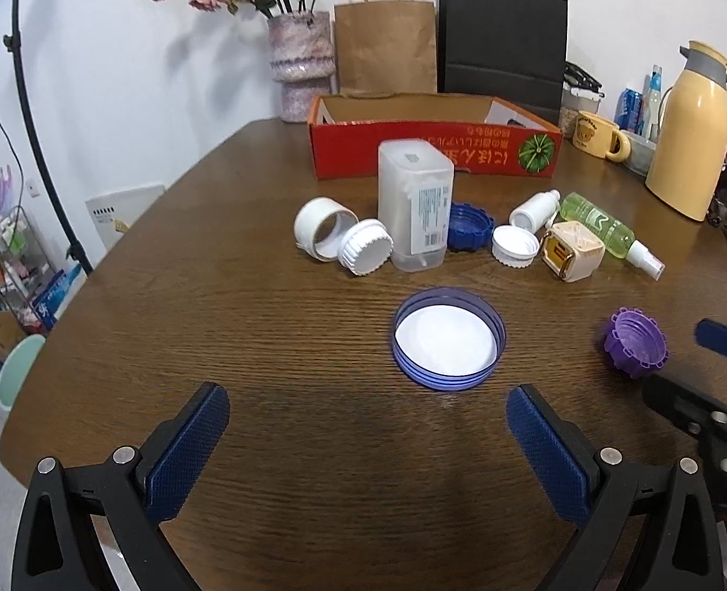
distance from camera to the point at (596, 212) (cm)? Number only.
25.4

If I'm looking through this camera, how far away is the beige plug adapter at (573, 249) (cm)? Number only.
20.9

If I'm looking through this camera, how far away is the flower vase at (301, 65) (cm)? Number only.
49.2

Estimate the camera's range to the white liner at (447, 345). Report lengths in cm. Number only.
18.6

